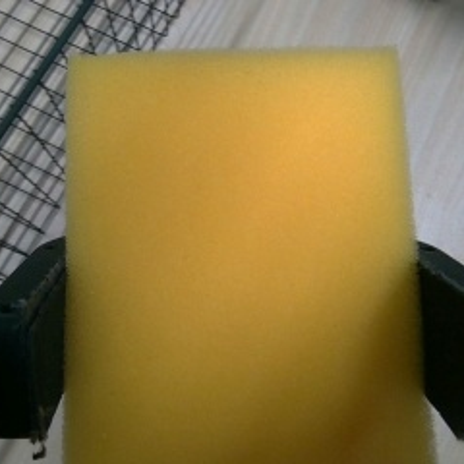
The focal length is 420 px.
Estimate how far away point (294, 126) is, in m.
0.079
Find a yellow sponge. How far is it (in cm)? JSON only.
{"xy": [240, 252], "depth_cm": 7.7}
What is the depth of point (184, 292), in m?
0.077
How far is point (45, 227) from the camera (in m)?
0.200
